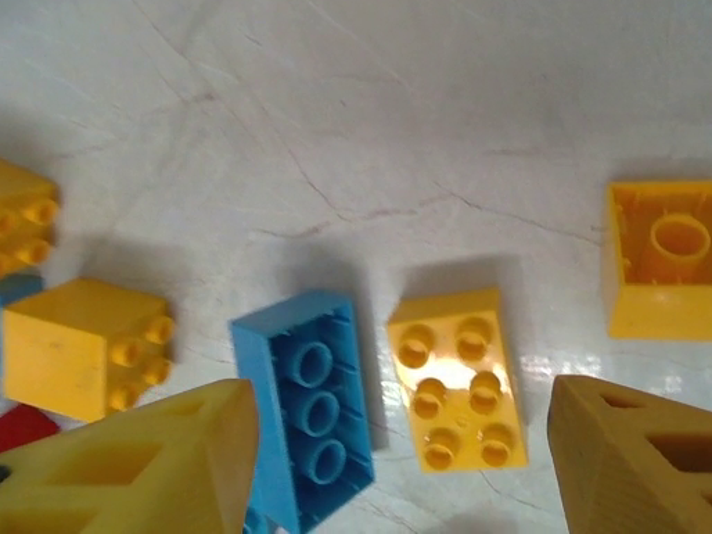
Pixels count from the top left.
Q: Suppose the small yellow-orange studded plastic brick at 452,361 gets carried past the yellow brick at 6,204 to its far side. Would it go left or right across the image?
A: left
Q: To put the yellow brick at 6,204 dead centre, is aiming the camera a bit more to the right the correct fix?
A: no
